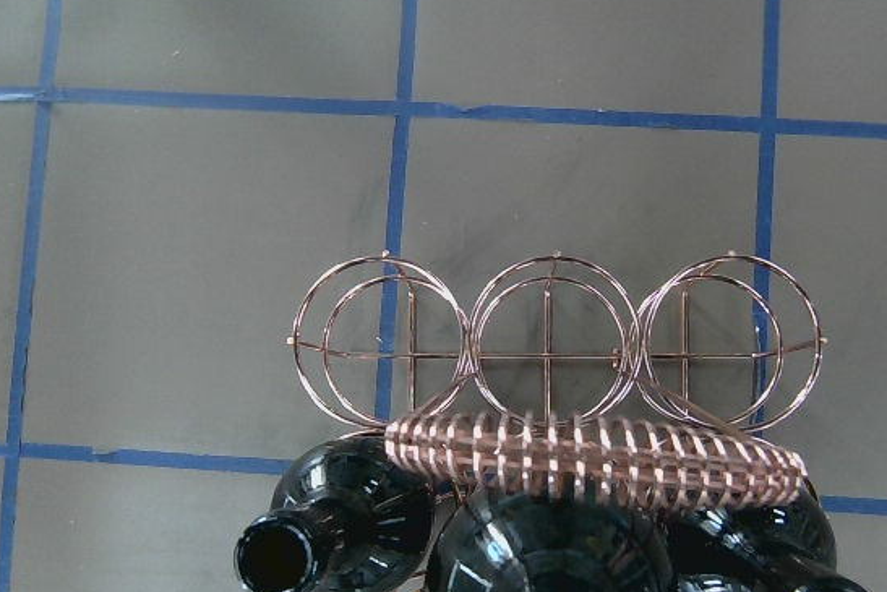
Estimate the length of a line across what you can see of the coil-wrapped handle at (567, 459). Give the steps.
Real span ≈ 9.4 cm
Endpoints: (385, 450), (806, 473)
Apparent span = sqrt((806 - 385)^2 + (473 - 450)^2) = 422 px
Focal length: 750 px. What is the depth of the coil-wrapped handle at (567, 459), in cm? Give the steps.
Depth = focal length * real span / apparent span = 750 * 9.4 / 422 = 16.7 cm
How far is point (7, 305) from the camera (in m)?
0.499
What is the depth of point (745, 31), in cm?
48.5
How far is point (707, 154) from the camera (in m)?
0.484
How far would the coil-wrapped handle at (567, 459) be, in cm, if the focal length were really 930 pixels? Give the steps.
Depth = focal length * real span / apparent span = 930 * 9.4 / 422 = 20.7 cm
